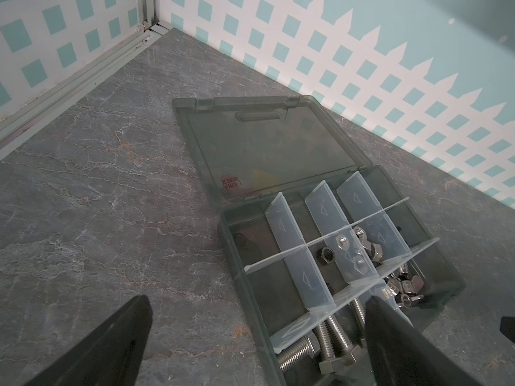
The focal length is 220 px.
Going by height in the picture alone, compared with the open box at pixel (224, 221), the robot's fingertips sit lower.
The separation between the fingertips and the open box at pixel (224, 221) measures 13.9 centimeters.
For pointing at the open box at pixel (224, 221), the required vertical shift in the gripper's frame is down.
